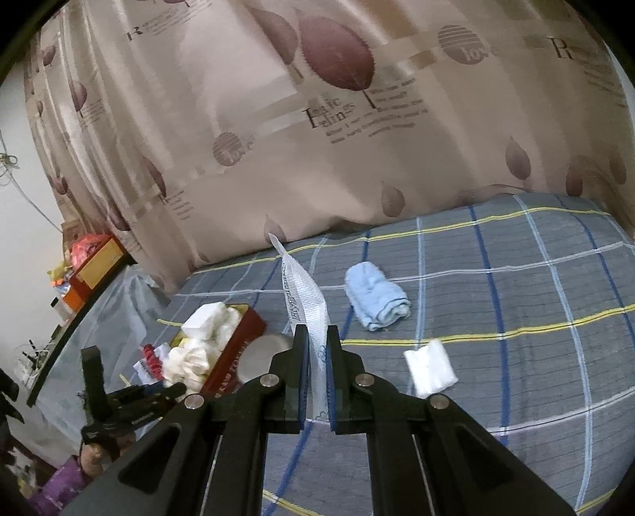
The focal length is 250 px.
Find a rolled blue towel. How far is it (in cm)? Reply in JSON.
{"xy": [377, 295], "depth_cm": 30.8}
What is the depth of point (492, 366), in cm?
19.2
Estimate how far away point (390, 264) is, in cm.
38.7
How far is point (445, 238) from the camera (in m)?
0.367
